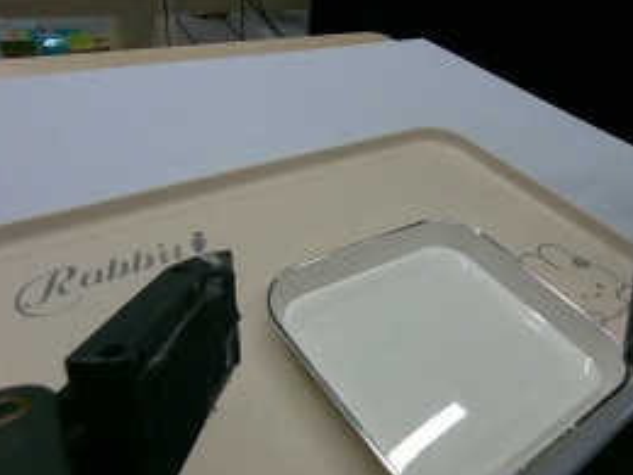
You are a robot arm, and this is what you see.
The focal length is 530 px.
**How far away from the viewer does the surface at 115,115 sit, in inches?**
Maybe 17.8 inches.

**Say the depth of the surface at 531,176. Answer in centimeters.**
I'd estimate 45.7 centimeters.

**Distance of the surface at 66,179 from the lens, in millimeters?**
It's 374 millimeters away.

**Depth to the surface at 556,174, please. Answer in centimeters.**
46.7 centimeters from the camera.

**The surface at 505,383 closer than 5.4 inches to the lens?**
nope

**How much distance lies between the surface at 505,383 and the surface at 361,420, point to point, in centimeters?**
They're about 8.3 centimeters apart.

